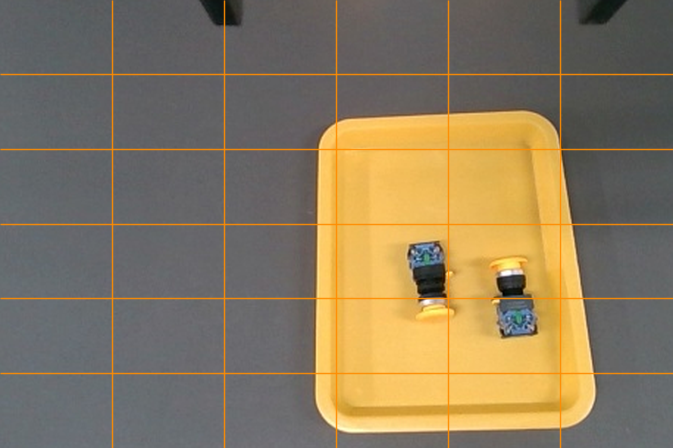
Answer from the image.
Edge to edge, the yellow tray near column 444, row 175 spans 10.4 inches.
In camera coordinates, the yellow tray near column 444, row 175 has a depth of 25.3 inches.
